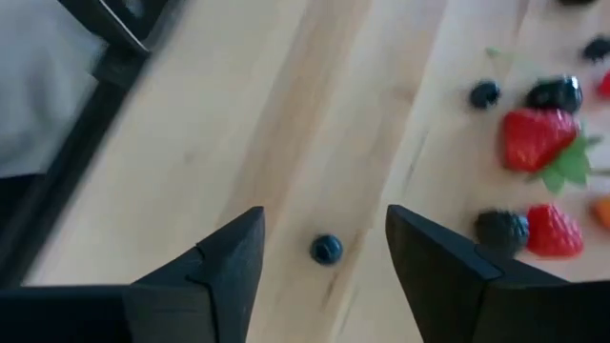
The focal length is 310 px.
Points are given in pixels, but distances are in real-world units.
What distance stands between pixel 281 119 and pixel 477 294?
0.12m

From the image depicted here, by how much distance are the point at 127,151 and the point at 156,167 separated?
18 millimetres

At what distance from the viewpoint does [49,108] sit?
159mm

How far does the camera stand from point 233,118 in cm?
16.3

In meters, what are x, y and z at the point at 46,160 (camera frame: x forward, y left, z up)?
(0.154, 0.128, 0.005)

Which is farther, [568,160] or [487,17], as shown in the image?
[487,17]

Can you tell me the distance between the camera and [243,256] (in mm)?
80

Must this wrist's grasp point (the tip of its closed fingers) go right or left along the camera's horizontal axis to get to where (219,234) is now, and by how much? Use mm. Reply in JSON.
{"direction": "left", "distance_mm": 33}

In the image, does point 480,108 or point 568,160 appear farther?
point 480,108

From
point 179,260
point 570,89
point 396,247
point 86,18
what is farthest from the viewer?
point 570,89

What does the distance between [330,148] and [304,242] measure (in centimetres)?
5.0

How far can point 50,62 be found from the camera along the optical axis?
163 millimetres

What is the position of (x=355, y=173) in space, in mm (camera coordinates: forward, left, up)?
(162, -27, -2)

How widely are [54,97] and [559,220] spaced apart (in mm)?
260

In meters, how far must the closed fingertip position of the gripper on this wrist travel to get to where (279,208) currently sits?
0.05

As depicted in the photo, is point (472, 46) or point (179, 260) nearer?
point (179, 260)

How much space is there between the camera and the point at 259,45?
0.17 m

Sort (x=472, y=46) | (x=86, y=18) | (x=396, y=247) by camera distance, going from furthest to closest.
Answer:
1. (x=472, y=46)
2. (x=86, y=18)
3. (x=396, y=247)

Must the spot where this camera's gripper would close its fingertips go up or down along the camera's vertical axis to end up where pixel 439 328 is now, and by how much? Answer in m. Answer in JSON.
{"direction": "down", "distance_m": 0.020}

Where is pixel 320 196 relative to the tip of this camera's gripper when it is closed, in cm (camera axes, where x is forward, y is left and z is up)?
(5.0, 0.1, 0.5)

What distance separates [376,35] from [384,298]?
14.2cm

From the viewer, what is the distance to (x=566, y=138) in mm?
143

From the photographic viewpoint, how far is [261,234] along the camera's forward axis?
99 millimetres

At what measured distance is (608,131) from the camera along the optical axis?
175mm

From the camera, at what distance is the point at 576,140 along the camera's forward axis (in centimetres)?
14.3

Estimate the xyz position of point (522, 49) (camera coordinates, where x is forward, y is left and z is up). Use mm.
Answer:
(182, -130, 72)

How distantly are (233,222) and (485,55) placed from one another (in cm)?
17.4
